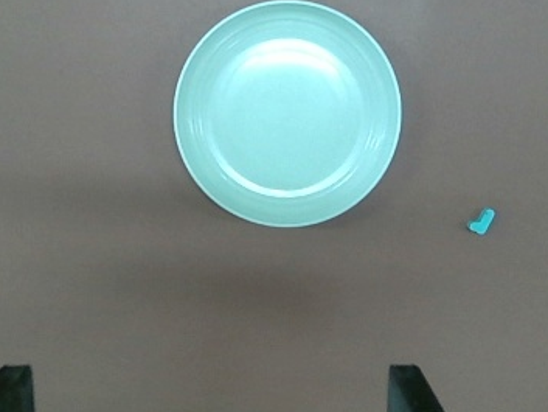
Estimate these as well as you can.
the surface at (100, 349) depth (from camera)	0.580 m
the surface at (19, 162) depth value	0.542 m
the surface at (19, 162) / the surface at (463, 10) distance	0.425 m
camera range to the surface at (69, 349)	0.579 m
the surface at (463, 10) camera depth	0.529 m
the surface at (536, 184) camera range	0.564 m
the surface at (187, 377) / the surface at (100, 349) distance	0.087 m
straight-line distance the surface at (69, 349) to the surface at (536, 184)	0.465 m
